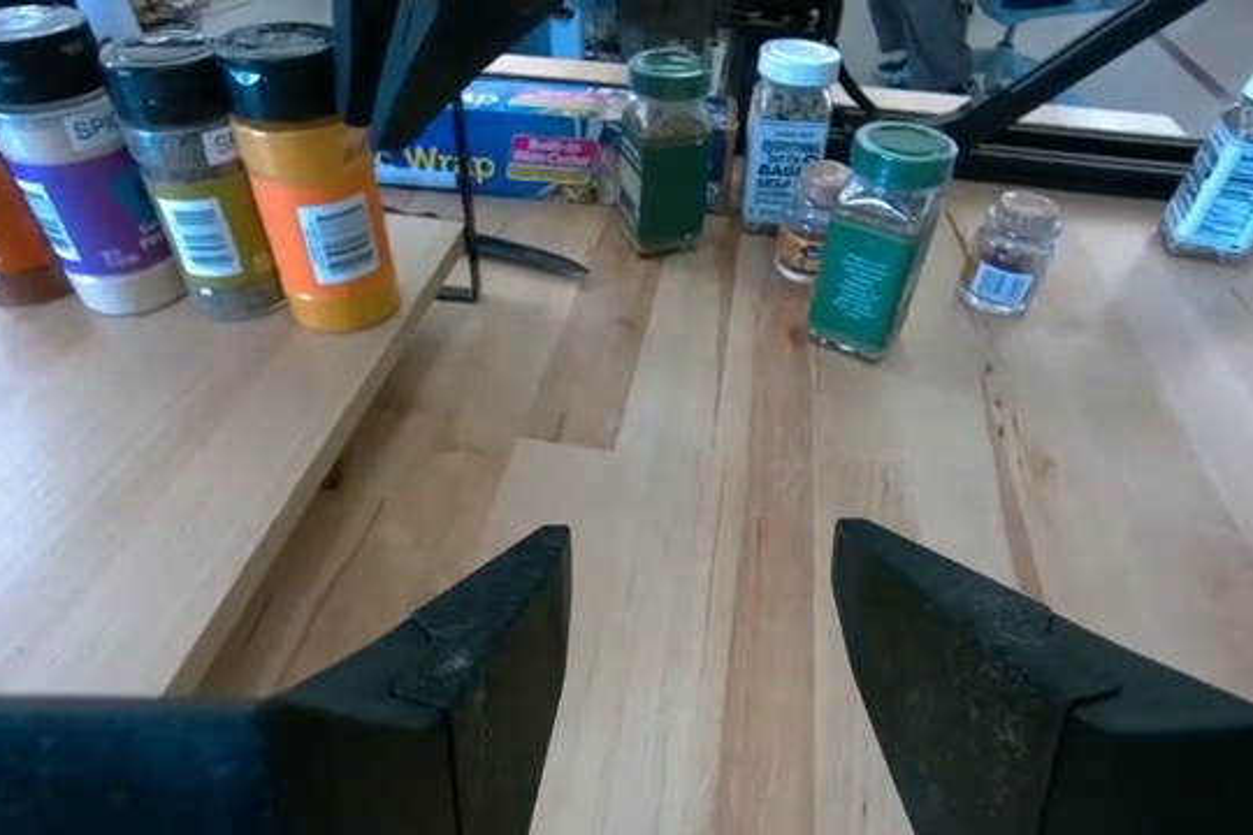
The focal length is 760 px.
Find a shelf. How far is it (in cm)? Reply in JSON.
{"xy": [135, 485], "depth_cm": 25.4}
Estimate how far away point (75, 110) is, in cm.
26.8
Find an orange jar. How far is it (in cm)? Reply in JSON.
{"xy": [314, 198], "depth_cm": 27.5}
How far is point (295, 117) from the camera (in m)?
0.257
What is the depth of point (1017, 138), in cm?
57.6
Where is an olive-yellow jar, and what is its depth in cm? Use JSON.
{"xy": [193, 189], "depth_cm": 28.1}
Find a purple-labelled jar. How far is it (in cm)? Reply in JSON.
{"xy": [70, 172], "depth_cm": 27.9}
